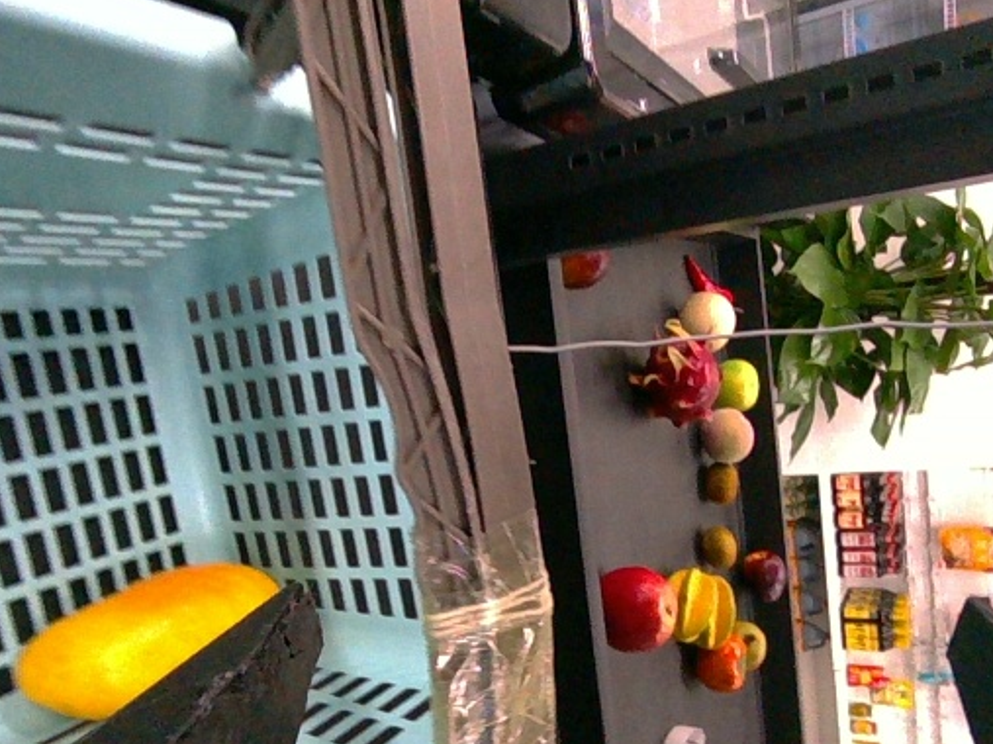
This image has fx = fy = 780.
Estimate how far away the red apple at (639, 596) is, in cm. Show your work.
True span ≈ 9.3 cm
Opposite edges: (639, 566), (639, 651)
Span in pixels = 651 - 566 = 85 px
Distance = focal length * true span / span in pixels = 780 * 9.3 / 85 = 85.3 cm
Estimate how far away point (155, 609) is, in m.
0.368
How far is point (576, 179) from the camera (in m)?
0.569
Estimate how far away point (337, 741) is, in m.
0.343
